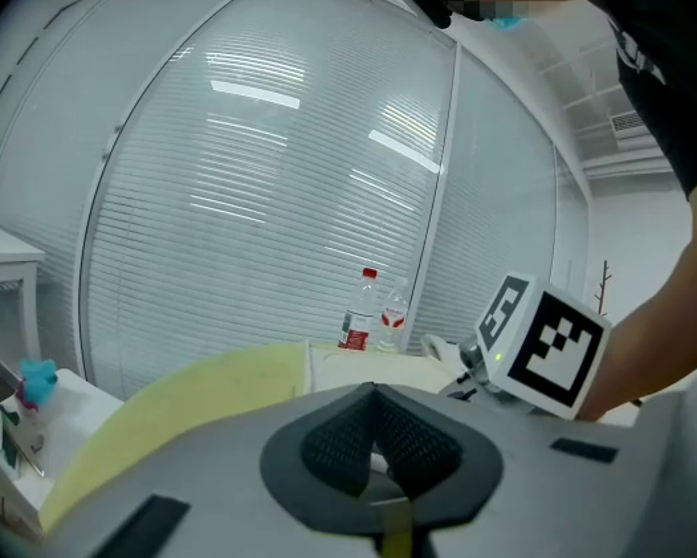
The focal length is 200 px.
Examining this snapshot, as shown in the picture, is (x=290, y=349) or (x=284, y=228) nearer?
(x=290, y=349)

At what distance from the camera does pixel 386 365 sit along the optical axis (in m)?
0.312

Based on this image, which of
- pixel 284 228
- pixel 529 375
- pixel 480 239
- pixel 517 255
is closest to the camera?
pixel 529 375

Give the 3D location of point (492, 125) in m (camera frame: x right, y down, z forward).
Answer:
(0.749, -0.849, 0.761)

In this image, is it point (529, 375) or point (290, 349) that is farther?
point (290, 349)

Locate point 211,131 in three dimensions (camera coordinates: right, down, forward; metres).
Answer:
(-0.425, -0.442, 0.474)

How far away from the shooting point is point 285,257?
22.64 inches

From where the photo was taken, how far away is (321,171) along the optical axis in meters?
0.577

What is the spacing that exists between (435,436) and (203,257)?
2.123ft

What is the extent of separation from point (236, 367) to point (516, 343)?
0.413 metres

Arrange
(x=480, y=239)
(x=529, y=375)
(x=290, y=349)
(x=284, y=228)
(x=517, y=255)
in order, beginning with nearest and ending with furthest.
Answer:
(x=529, y=375) → (x=290, y=349) → (x=284, y=228) → (x=480, y=239) → (x=517, y=255)

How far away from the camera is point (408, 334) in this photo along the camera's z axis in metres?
0.677

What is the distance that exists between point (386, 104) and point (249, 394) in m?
0.946

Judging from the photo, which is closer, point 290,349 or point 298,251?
point 290,349

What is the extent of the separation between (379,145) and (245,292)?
0.644 metres

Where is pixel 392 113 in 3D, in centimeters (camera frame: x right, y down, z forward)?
(15.1, -62.7, 61.7)

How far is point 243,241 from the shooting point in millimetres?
539

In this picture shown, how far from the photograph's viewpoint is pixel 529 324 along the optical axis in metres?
0.084

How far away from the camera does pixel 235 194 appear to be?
0.519m

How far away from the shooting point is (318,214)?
588 mm

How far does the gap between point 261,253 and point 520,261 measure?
1219 mm

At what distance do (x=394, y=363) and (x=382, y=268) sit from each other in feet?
1.260

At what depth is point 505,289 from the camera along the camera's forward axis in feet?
0.436
